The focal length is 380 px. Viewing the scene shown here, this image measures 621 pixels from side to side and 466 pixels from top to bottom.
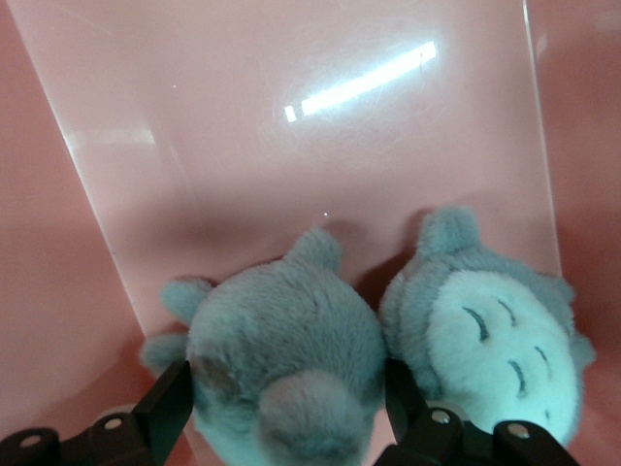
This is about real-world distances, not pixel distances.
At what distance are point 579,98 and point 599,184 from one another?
0.035m

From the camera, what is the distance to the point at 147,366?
0.564ft

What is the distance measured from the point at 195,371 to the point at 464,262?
0.355 ft

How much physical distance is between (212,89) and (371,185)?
3.33 inches

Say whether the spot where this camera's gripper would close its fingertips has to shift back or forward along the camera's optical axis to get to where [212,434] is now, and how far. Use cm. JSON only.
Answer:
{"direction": "back", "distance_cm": 2.6}

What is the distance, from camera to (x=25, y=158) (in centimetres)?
15.6

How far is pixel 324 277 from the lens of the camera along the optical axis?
14.9 cm

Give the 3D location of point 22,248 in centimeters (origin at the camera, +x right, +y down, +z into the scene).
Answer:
(-11.4, 0.5, 14.7)

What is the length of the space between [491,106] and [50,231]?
7.92 inches

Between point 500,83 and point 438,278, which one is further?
point 500,83

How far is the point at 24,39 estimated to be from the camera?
0.167 metres

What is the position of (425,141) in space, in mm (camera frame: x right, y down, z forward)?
(52, -43, 172)

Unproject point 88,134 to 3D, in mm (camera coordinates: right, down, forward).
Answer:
(-106, -47, 176)

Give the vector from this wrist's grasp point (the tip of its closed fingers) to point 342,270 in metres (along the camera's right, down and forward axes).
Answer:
(0.025, -0.042, 0.024)

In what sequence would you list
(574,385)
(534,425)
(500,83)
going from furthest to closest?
(500,83) → (574,385) → (534,425)

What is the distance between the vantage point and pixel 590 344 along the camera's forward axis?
0.173 metres

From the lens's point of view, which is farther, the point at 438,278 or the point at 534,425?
the point at 438,278

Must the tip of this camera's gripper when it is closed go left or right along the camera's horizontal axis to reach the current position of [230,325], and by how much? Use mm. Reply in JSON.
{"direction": "left", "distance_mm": 19}

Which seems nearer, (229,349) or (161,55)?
(229,349)

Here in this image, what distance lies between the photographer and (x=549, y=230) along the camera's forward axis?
180 millimetres

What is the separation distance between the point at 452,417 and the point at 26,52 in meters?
0.224

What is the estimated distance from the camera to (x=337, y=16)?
16.0 centimetres

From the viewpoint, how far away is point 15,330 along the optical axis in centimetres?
13.6

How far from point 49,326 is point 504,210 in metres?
0.205

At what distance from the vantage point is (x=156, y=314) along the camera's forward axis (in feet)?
0.649

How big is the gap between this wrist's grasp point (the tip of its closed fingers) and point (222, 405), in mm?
39

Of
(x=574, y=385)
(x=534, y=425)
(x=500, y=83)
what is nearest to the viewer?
(x=534, y=425)
